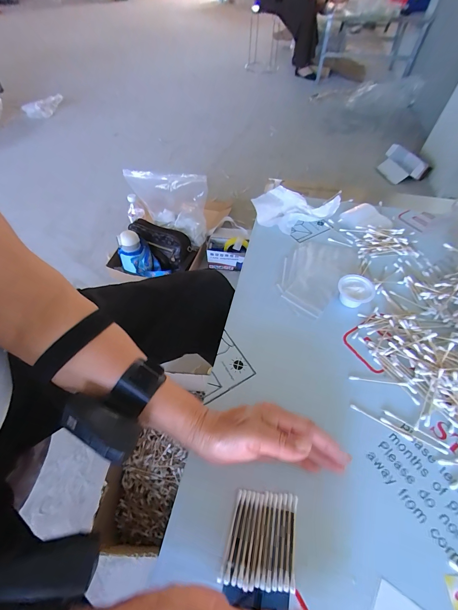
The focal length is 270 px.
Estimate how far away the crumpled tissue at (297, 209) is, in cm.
54.2
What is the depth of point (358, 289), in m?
0.42
